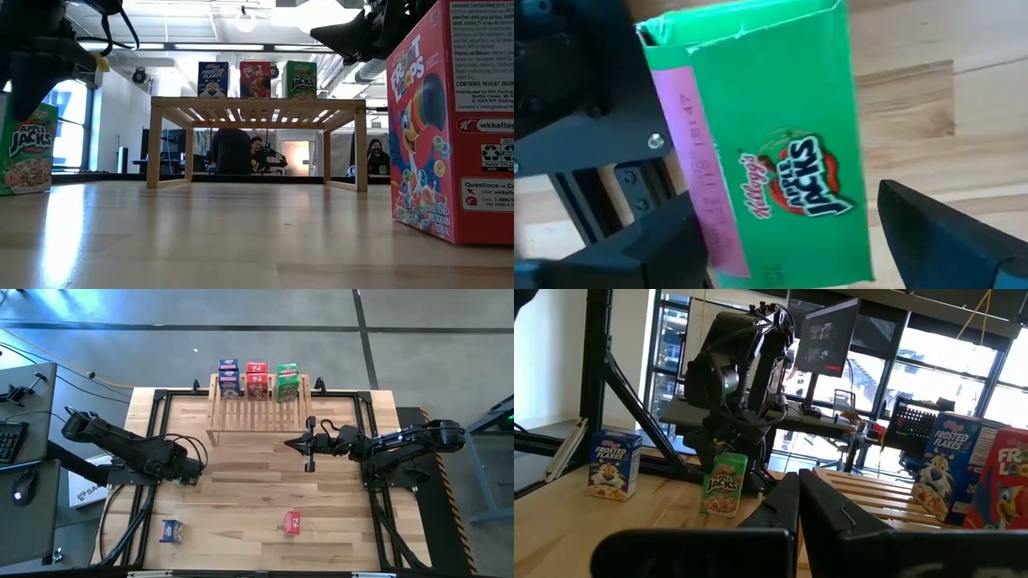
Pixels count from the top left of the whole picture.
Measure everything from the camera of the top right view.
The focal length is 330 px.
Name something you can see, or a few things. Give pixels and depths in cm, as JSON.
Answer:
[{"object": "green box", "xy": [771, 136], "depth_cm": 6.6}]

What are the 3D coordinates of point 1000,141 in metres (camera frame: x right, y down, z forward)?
(0.130, -0.002, 0.186)

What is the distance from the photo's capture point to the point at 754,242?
0.258ft

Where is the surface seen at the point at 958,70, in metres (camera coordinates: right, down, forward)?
(0.099, -0.039, 0.173)

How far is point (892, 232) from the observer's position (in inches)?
3.78

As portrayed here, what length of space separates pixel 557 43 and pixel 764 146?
0.138m

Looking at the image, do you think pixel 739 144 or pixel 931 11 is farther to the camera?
pixel 931 11

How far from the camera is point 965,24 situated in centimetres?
16.3

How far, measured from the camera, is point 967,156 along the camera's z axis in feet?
0.633

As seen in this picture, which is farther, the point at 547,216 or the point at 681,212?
the point at 547,216

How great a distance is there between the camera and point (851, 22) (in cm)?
17.0

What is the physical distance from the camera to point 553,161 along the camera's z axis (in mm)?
205

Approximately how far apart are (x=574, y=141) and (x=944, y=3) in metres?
0.216

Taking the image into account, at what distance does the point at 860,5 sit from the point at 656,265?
15.5 centimetres

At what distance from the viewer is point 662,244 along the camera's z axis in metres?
0.065

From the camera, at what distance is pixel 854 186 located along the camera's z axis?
70 millimetres

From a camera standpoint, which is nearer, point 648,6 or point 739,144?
point 739,144

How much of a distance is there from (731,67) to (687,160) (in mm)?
24
